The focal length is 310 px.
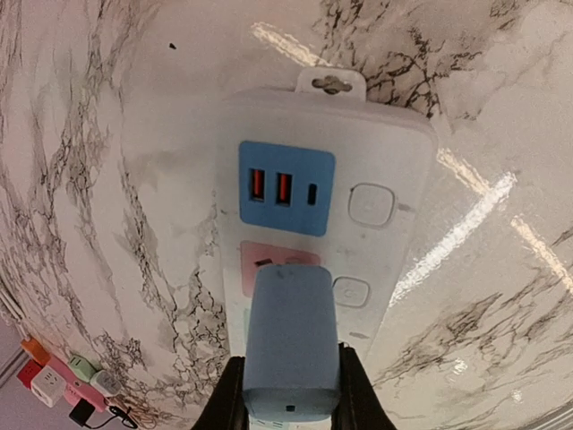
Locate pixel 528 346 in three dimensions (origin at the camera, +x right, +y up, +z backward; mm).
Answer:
(169, -90, -147)

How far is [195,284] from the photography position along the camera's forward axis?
197 mm

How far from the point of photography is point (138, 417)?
47.8 centimetres

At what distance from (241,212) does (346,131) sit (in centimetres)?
5.1

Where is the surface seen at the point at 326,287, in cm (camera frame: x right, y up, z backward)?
(1.6, -2.4, -9.9)

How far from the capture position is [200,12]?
11.2 centimetres

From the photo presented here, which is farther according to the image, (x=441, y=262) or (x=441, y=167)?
(x=441, y=262)

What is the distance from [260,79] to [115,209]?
13.0cm

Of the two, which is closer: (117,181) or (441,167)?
(441,167)

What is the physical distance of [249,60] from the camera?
0.389 feet

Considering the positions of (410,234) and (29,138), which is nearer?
(410,234)

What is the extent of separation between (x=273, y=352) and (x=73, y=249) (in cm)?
23.3

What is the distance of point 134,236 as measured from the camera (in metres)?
0.19

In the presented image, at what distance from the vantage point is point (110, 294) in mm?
244

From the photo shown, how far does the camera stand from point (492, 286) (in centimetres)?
13.6

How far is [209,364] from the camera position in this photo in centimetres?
25.0

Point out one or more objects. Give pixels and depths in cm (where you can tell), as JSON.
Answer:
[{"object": "blue USB panel", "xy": [285, 188], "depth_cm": 11.1}, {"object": "adapters", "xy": [54, 381], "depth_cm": 42.5}, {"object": "light blue plug", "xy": [291, 344], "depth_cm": 8.1}, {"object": "pink socket", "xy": [266, 260]}]
